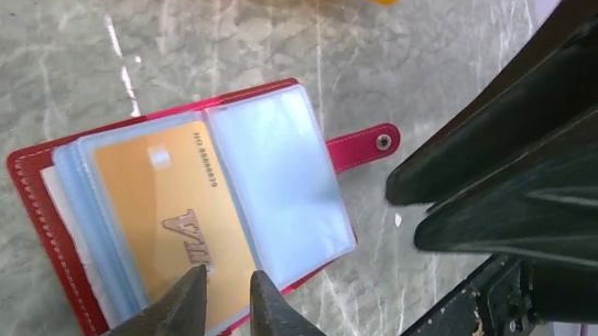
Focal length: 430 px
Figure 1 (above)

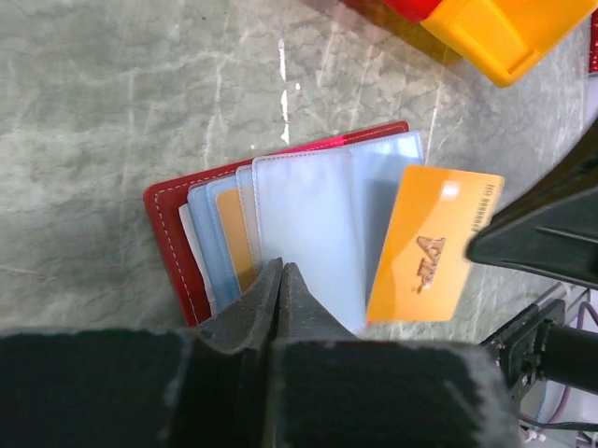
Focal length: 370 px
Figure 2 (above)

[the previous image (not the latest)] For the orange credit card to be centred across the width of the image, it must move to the right.
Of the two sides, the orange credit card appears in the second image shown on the right.
